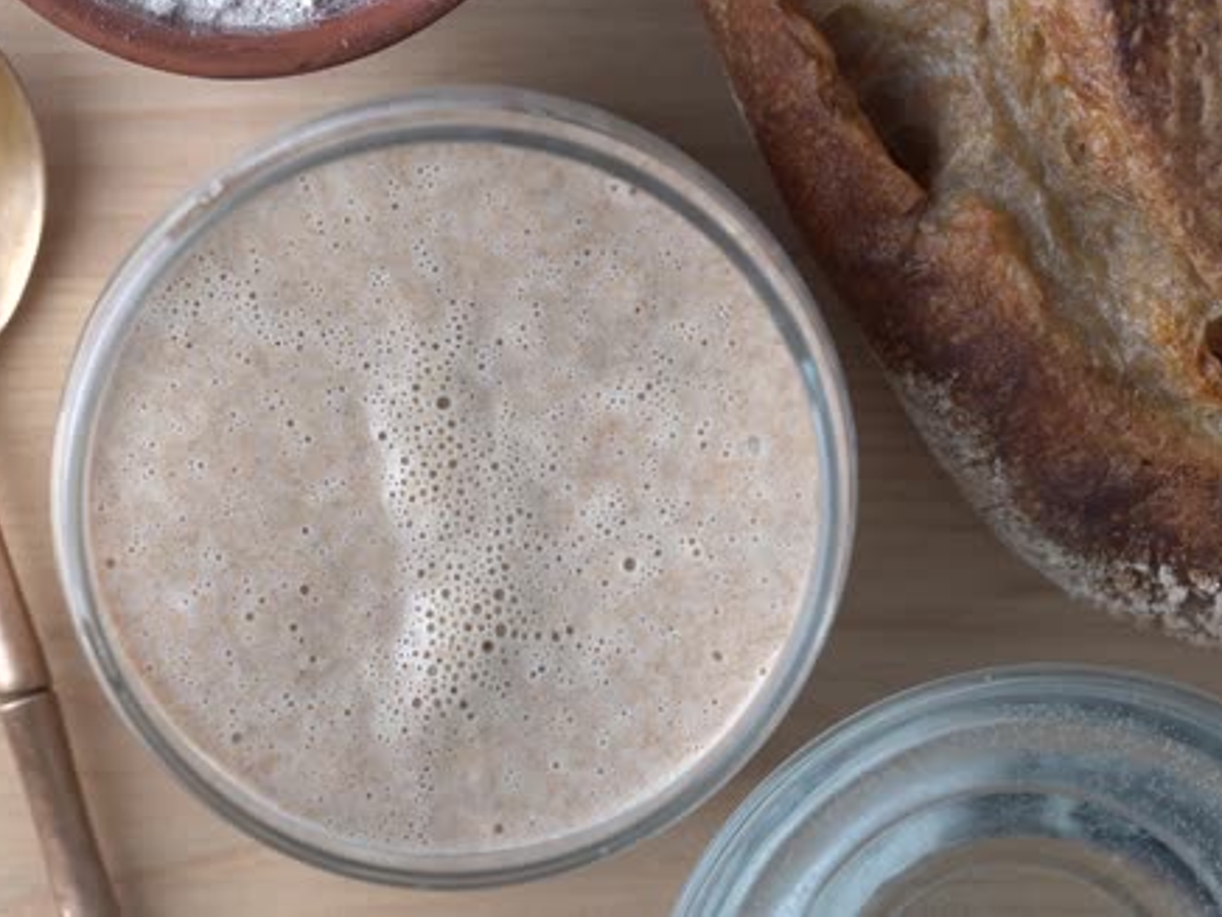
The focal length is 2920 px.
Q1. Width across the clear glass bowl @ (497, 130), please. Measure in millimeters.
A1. 123

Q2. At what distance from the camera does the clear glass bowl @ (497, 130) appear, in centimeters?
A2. 45

